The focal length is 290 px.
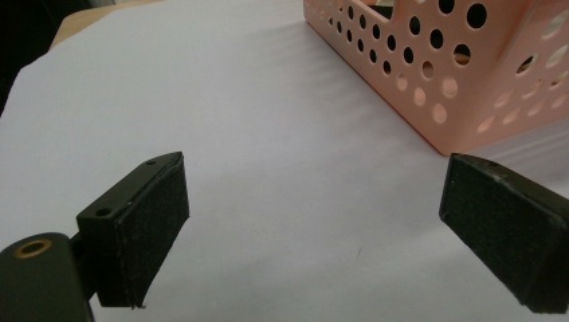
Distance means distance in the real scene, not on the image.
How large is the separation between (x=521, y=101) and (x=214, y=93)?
0.662 feet

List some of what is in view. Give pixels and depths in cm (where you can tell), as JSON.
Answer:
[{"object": "table", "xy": [269, 167], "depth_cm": 17.7}, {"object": "pink basket", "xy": [431, 74]}]

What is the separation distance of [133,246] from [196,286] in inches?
2.88

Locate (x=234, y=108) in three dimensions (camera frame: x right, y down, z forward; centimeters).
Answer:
(-3.8, -4.0, 21.9)

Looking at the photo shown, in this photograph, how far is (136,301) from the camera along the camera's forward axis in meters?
0.070

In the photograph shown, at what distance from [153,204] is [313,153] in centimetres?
11.9

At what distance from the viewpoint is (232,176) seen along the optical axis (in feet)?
0.572

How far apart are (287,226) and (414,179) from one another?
3.00 inches

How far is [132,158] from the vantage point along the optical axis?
7.43 inches

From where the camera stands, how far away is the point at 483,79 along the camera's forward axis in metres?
0.141

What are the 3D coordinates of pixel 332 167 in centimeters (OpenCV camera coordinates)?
(2.8, 0.3, 17.4)

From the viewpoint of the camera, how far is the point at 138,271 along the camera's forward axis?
7.1 cm

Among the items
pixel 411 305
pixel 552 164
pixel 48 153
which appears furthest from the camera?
pixel 48 153

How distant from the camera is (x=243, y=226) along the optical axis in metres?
0.151

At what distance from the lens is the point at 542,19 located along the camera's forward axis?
4.74 inches

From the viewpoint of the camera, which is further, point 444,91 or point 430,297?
point 444,91

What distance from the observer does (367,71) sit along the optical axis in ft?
0.757

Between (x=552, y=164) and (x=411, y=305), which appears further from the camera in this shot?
(x=552, y=164)
